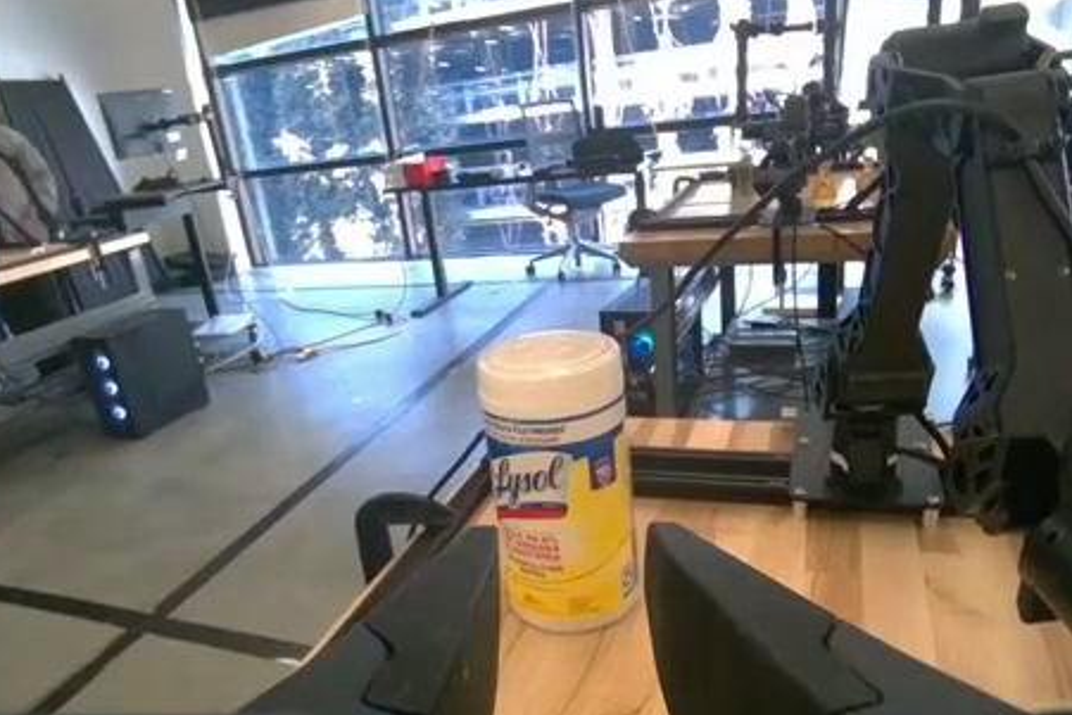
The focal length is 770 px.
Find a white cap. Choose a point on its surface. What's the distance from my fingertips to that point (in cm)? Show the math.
Where the fingertips would meet: pixel (580, 545), depth ≈ 11.0 cm
White cap: pixel (547, 371), depth ≈ 52.0 cm
Forward = object depth − fingertip depth = 52.0 − 11.0 = 41.0 cm
Right of the fingertips ≈ 1.6 cm
Down from the fingertips ≈ -4.6 cm
Distance = √(forward² + right² + down²) = √(41.0² + 1.6² + (-4.6)²) = 41.3 cm
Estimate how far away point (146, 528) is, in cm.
272.6
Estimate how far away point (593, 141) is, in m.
4.276
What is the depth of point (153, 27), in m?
5.050
